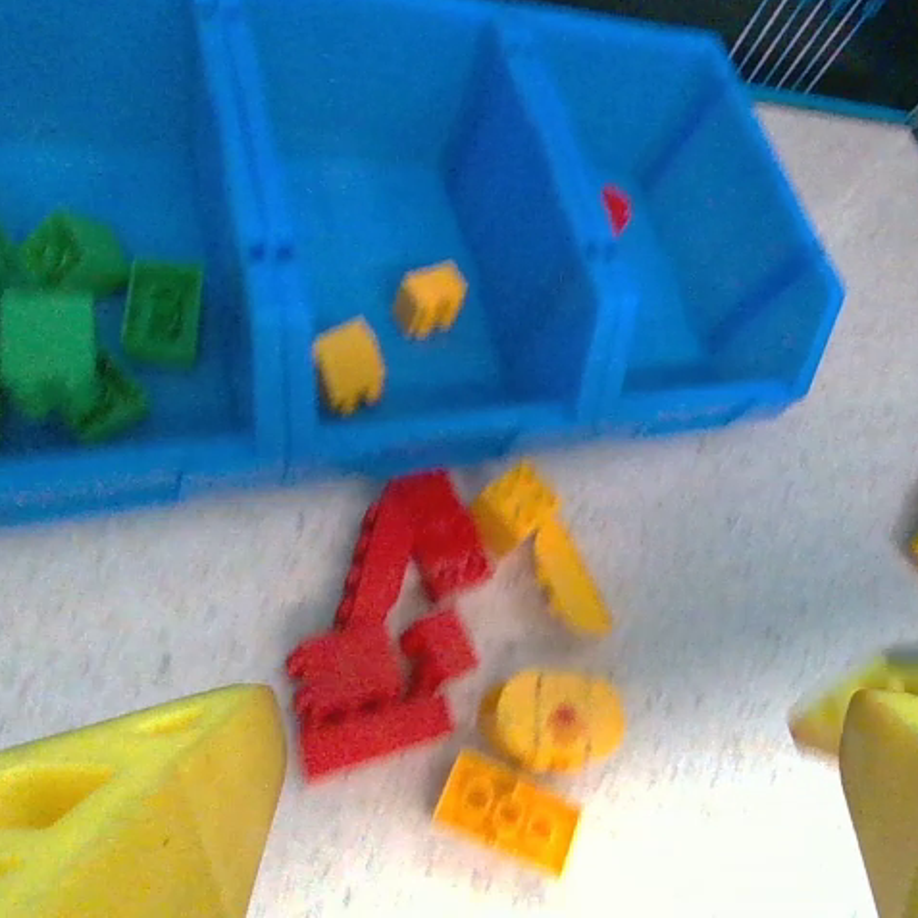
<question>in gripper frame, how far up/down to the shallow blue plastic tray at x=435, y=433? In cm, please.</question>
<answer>8 cm down</answer>
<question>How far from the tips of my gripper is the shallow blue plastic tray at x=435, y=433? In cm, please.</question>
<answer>27 cm</answer>
